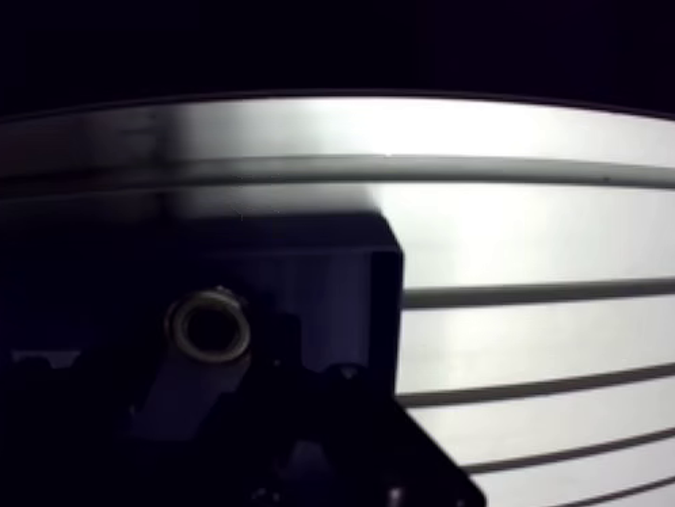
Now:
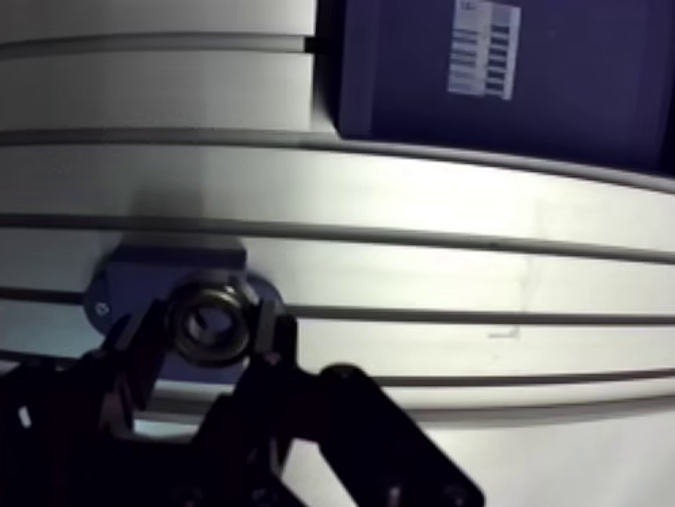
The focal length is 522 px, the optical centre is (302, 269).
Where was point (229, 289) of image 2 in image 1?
moved
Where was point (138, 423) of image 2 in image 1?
out of view
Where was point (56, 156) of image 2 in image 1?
out of view
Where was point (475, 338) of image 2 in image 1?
out of view
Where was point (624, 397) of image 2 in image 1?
out of view
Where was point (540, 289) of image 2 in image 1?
out of view
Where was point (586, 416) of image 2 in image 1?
out of view
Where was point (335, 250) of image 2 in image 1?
out of view
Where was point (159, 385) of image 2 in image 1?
out of view
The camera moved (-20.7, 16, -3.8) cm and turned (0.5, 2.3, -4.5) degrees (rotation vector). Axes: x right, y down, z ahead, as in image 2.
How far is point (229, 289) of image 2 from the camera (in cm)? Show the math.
Match in image 1: it moved, so can't triangulate
Estimated depth ≈ 17.4 cm
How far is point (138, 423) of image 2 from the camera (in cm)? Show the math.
Match in image 1: out of view, so can't triangulate
Estimated depth ≈ 32.2 cm
